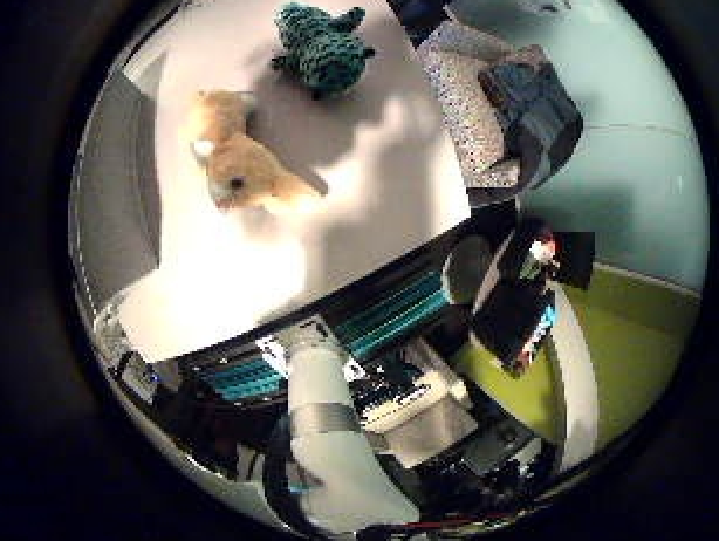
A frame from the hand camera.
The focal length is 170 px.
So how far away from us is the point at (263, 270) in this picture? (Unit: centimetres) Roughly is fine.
22cm.

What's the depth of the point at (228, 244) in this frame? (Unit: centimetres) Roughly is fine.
20cm.

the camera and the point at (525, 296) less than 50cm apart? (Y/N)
N.

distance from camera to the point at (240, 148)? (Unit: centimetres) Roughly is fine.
11cm.

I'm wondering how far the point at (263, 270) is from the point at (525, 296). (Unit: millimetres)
954mm.

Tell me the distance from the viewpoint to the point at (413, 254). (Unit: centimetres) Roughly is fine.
31cm.

